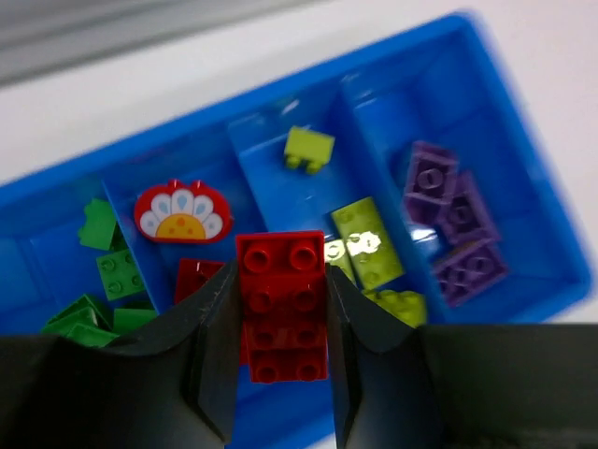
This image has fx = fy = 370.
Q1. For my depth test, please say which of the surface at x=323, y=183 and the surface at x=286, y=87 is the farther object.
A1. The surface at x=323, y=183.

Q2. Not the pixel distance, the real one: how far is the surface at x=324, y=203 from the surface at x=103, y=15, in centimeters? No need to be exact.
A2. 23 centimetres.

Q3. Measure how far the surface at x=286, y=87 and the surface at x=358, y=334 are from each other. [centimeters] No need to be exact.
A3. 17 centimetres.

Q4. Compute the norm of the vector from the surface at x=323, y=183 to the surface at x=374, y=218. [centimeters] No need to be exact.
A4. 5 centimetres.

